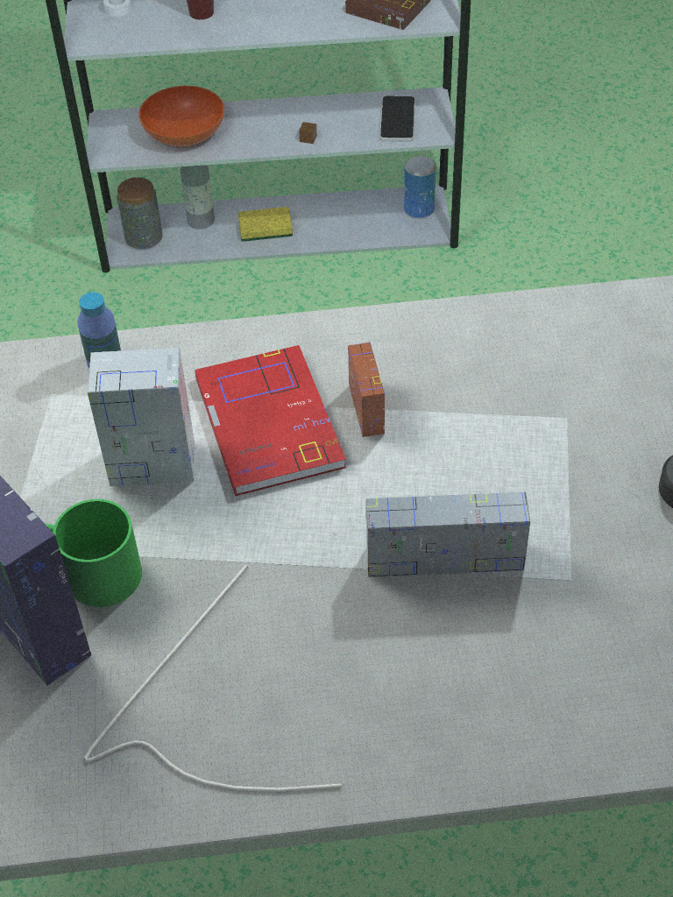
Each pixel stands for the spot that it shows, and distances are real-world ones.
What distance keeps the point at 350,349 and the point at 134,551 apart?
0.365 metres

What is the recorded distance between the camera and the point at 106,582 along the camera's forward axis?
1.488 m

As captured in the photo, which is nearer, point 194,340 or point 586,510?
point 586,510

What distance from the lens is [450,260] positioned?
2.929 metres

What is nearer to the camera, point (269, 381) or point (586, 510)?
point (586, 510)

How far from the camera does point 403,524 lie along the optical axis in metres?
1.469

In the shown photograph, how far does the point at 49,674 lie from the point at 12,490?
216 mm

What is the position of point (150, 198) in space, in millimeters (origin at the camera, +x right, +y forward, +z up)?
(-385, 2879, 518)

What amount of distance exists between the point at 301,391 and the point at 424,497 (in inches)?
10.79

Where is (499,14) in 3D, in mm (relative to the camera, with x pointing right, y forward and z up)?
(413, 3520, 1098)

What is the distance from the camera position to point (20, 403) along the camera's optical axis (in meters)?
1.718

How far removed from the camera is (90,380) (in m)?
1.516

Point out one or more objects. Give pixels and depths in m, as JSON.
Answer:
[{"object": "box", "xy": [142, 416], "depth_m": 1.538}]

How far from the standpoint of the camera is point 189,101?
283.2 centimetres

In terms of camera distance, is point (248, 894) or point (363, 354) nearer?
point (363, 354)

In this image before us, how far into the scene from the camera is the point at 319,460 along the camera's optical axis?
1624 mm

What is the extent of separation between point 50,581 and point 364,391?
17.77 inches

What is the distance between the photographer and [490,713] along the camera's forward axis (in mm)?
1421
